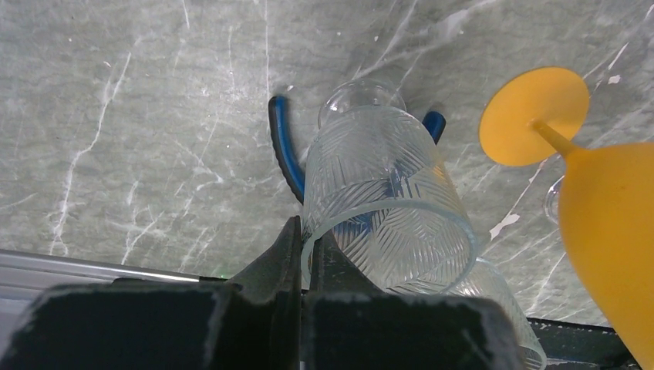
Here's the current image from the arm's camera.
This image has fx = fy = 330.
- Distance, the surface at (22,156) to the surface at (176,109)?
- 12.9cm
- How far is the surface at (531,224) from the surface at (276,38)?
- 26.4cm
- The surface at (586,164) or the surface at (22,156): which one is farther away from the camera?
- The surface at (22,156)
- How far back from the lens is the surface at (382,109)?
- 15.7cm
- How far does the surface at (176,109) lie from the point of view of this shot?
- 22.7cm
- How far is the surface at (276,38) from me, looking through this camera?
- 20.3cm
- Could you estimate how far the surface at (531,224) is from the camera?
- 29.5cm
